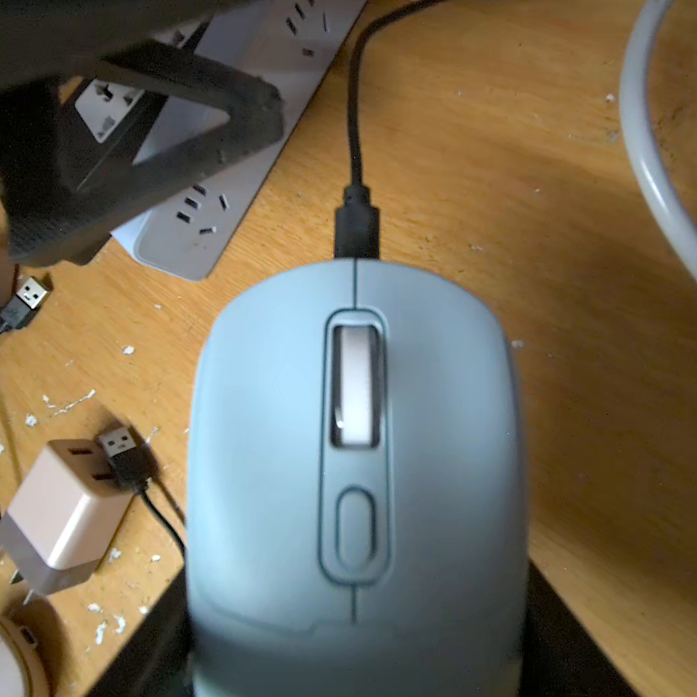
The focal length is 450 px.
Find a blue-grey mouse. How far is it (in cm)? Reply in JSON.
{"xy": [354, 471], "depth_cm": 7.0}
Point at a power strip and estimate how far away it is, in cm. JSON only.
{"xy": [301, 42], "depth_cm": 19.2}
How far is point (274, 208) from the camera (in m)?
0.207
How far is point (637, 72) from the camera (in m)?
0.127
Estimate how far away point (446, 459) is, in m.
0.070
